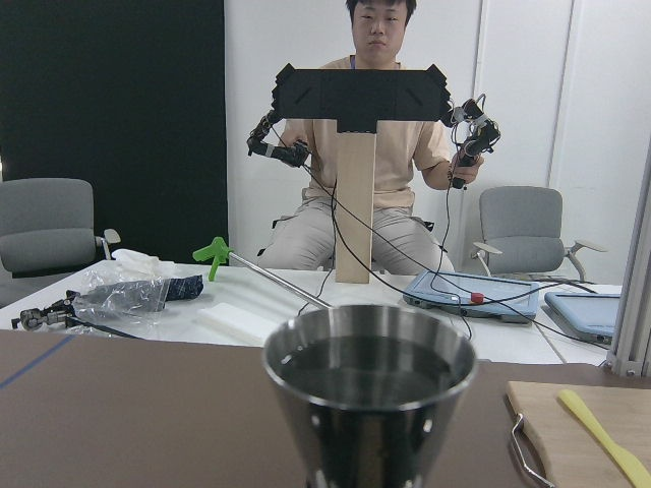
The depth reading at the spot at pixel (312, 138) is 1.70 metres.
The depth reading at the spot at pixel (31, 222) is 2.24 metres.
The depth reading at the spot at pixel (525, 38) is 2.28 metres.
